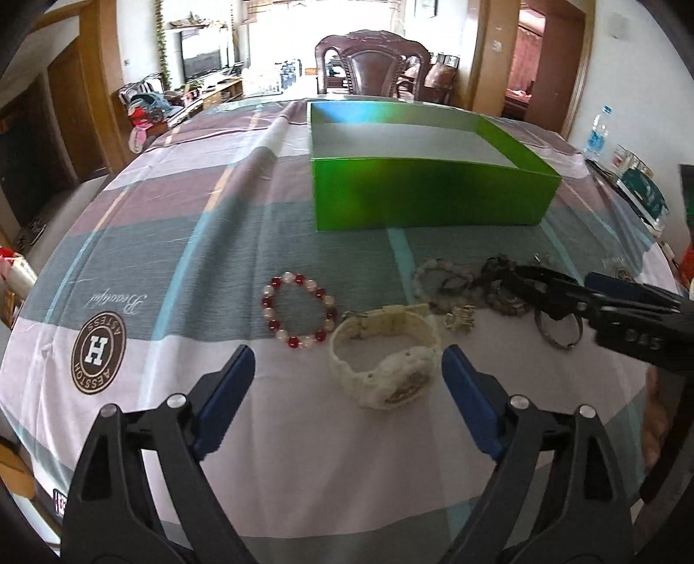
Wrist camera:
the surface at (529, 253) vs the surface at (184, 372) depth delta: 89 millimetres
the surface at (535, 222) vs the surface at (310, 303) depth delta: 66 millimetres
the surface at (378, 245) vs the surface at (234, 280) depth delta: 31 millimetres
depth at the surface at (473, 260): 224 millimetres
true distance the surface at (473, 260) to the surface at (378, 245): 88 millimetres
